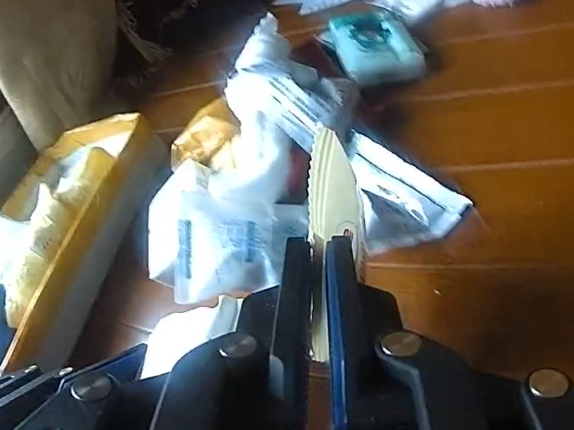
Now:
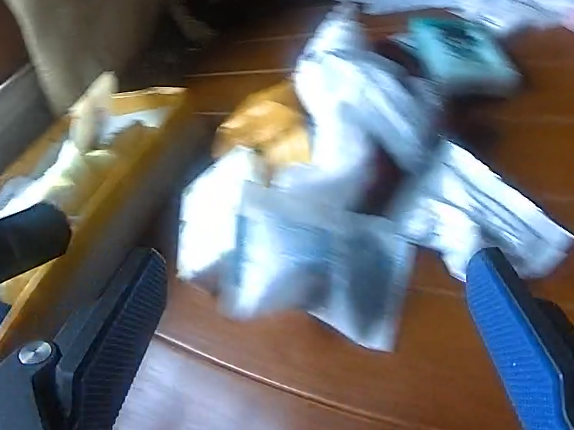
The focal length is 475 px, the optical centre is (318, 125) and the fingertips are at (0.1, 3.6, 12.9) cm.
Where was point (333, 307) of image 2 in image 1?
[267, 285]
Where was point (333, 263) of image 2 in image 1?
[262, 250]
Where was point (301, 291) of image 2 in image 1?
[239, 276]
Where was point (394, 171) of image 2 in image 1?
[309, 164]
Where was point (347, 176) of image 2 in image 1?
[268, 175]
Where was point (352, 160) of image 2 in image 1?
[271, 161]
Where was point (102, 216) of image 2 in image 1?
[81, 238]
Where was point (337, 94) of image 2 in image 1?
[256, 104]
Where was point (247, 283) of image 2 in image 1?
[195, 275]
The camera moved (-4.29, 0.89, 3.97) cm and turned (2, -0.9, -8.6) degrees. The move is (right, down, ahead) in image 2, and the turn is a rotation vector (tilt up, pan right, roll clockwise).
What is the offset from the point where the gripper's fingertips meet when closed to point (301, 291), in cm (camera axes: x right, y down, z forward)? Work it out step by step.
Same point in image 1: (239, 276)
Lens distortion: too large to triangulate
Depth by eye ≈ 19.0 cm
Right of the camera ≈ -0.7 cm
Down from the camera ≈ 7.0 cm
From the fingertips = (right, down, depth) - fingertips = (-0.7, 7.0, 19.0) - (0.1, 3.6, 12.9) = (-0.8, 3.4, 6.1) cm
Between the fingers? no
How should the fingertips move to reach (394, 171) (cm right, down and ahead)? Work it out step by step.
Same point in image 1: (309, 164)
Lens distortion: small
Corrected for the turn = (309, 164) rotated by (-2, 0.9, 8.6) degrees = (309, 179)
Parallax in x = 309 - 394 = -85 px
Pixels from centre = 309 - 318 = -9 px
Depth = (focal length · move right - pixels from centre · move ahead) / parallax = (475 · (-4.29) - (-9) · 3.97) / (-85) = (-2037.75 - (-35.73)) / (-85) = -2002.02 / (-85) = 23.6 cm
Right of the camera = (x - centre x) · depth / focal length = (394 - 318) · 23.6 / 475 = 3.8 cm
Down from the camera = (y - centre y) · depth / focal length = (171 - 125) · 23.6 / 475 = 2.3 cm
From the fingertips = (right, down, depth) - fingertips = (3.8, 2.3, 23.6) - (0.1, 3.6, 12.9) = (3.7, -1.3, 10.7) cm
Between the fingers? no
